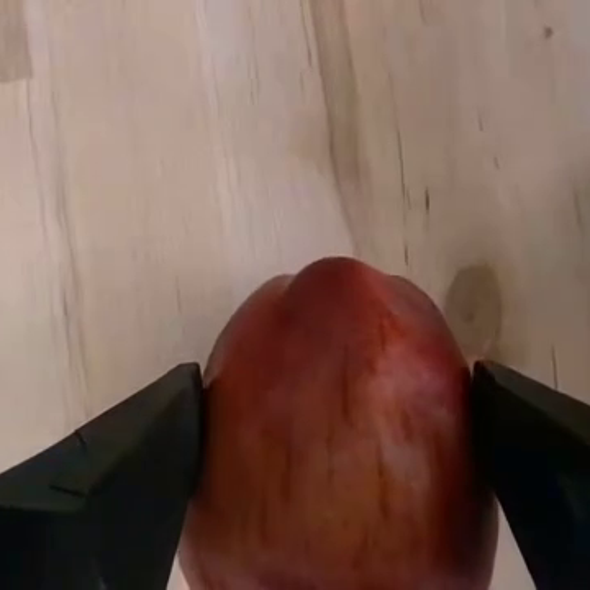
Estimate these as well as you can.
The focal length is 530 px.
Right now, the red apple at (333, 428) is 3cm from the gripper tips.
